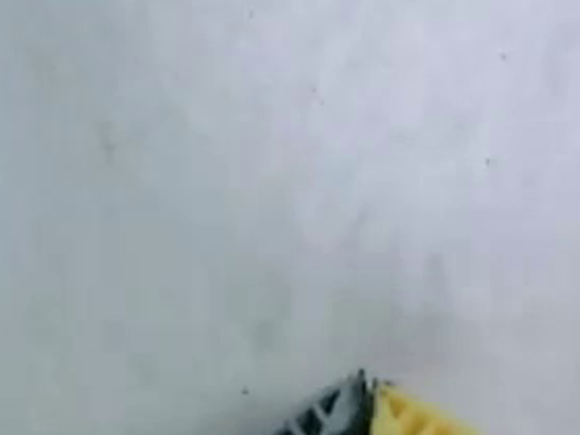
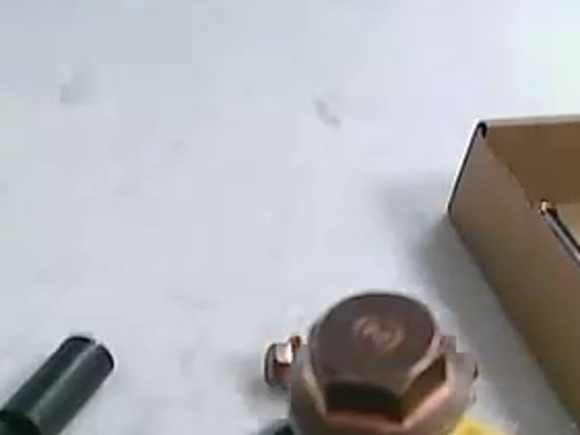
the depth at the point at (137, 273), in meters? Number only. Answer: 0.347
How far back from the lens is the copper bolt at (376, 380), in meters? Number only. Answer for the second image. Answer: 0.104
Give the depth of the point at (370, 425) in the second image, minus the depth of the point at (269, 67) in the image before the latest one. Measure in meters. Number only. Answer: -0.050
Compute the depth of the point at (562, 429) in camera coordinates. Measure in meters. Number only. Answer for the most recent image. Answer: 0.319
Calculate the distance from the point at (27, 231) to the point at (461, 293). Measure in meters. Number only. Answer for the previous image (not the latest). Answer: 0.071
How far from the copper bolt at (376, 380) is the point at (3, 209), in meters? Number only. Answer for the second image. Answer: 0.284
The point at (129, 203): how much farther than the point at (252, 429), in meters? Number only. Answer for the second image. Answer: 0.073
